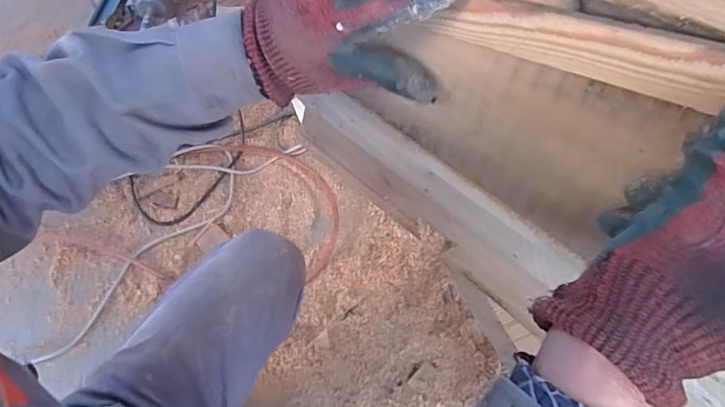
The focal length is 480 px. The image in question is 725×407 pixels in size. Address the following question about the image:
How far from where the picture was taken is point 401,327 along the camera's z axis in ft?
3.205

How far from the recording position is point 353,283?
1.019 m

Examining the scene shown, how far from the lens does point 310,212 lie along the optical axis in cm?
110.1

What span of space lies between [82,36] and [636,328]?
38.8 cm

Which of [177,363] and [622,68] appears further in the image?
[177,363]

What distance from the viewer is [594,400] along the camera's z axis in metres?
0.230

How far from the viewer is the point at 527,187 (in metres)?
0.348

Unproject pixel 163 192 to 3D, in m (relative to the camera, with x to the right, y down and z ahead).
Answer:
(-0.477, -0.028, 1.109)

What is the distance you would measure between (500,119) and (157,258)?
0.908 m

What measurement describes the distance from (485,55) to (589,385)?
7.59 inches

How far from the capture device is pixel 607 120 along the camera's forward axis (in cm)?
28.0

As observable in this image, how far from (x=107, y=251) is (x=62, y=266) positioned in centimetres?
9.8

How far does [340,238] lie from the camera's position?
1.069 m

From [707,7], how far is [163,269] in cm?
102.2

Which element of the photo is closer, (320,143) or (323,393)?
(320,143)

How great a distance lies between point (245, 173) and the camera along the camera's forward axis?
1.141m

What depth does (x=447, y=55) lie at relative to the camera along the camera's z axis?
0.330m

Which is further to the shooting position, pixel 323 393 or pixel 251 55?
pixel 323 393

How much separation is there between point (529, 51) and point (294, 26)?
14.7cm

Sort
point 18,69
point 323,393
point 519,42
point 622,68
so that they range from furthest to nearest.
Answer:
point 323,393, point 18,69, point 519,42, point 622,68

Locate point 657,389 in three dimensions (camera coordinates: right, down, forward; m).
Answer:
(0.124, 0.078, 0.218)

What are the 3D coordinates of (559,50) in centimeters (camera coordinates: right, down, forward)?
(10.8, -8.5, 26.9)

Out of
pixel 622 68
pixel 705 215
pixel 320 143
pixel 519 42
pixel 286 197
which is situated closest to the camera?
pixel 705 215
